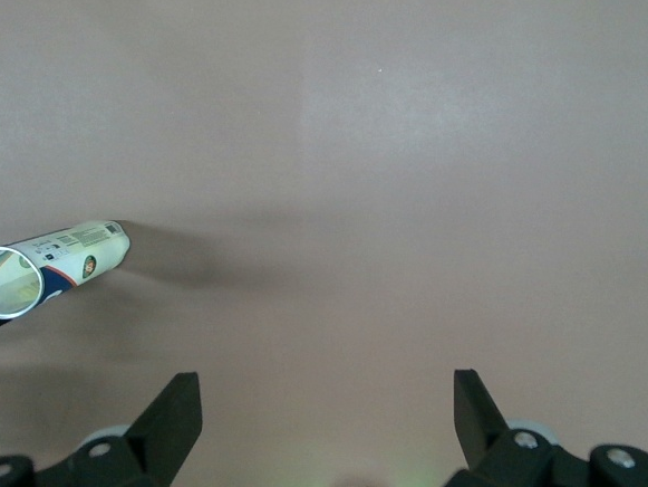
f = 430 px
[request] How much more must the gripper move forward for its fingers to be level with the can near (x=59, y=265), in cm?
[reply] 29.5
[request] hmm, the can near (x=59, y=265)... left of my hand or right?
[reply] left
